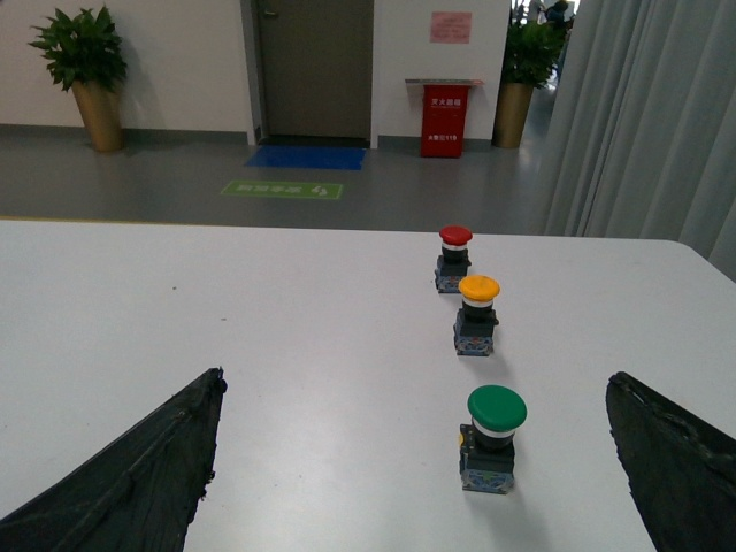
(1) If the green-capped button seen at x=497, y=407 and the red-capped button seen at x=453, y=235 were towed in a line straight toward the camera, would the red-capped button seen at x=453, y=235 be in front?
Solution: No.
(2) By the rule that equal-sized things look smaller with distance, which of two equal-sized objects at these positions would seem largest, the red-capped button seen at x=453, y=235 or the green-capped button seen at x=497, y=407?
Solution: The green-capped button.
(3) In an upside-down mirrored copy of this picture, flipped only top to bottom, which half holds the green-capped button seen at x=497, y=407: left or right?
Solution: Right.
